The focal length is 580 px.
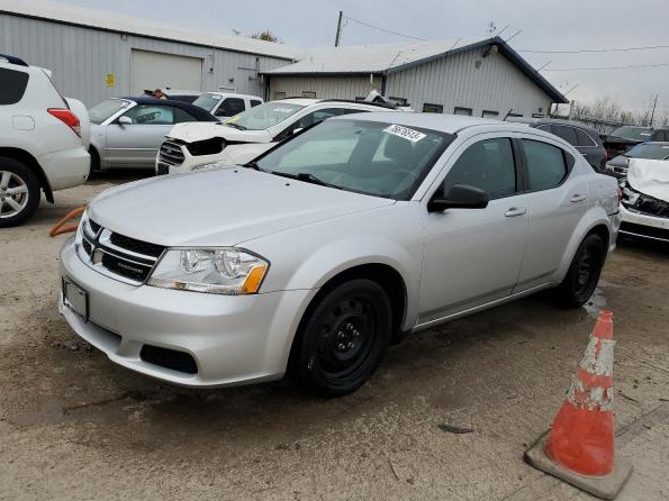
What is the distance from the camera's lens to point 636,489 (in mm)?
2789

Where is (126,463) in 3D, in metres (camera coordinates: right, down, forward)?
(-0.95, 0.97, 2.66)

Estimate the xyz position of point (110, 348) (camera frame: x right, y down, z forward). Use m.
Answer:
(-1.11, 0.49, 2.89)

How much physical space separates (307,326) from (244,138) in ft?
19.3

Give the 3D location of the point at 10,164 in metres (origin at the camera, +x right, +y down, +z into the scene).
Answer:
(-3.49, -0.93, 6.28)

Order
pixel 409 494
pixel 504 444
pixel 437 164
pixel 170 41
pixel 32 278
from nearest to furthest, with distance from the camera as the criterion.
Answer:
pixel 409 494
pixel 504 444
pixel 437 164
pixel 32 278
pixel 170 41

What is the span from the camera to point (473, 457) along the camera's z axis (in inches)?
116

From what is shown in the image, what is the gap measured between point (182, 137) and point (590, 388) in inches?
277

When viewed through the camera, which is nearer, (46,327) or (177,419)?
(177,419)

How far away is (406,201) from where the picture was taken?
3477 millimetres

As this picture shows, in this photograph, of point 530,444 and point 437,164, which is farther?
point 437,164

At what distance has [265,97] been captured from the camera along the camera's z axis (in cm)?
2520

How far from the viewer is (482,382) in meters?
3.80

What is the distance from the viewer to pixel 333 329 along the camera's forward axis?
123 inches

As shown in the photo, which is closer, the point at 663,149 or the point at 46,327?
the point at 46,327

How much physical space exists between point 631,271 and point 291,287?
19.2ft

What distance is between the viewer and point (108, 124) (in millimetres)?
10313

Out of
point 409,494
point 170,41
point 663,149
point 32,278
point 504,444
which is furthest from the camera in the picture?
point 170,41

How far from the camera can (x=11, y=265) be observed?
5.20m

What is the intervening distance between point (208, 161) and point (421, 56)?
14.3 m

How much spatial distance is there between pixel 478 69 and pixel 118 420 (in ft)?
72.5

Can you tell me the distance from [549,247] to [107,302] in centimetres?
328

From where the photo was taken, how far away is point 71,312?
324 centimetres
